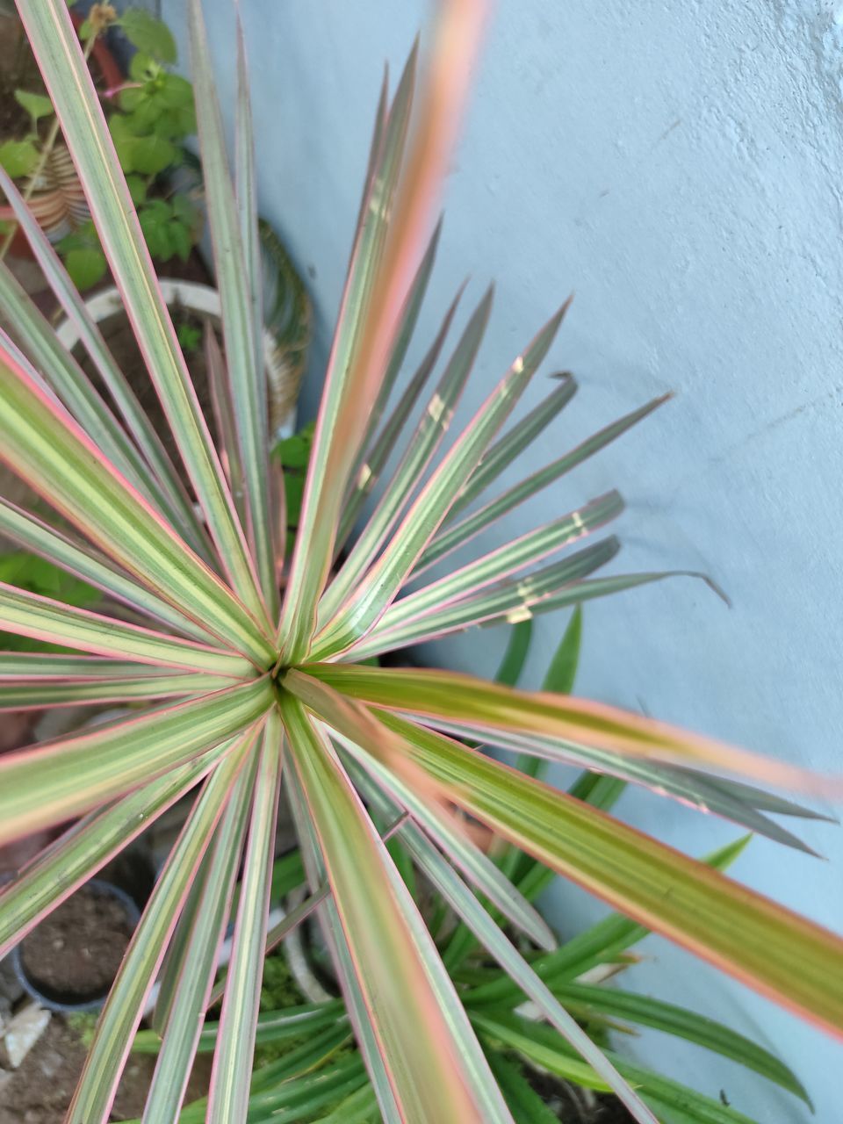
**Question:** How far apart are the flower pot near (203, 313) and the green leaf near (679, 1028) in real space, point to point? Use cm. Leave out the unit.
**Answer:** 81.3

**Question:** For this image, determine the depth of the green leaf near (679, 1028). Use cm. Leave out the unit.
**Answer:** 76.4

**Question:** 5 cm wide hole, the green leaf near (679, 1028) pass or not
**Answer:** Yes

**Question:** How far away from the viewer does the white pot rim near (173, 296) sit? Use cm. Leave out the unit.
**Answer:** 97.9

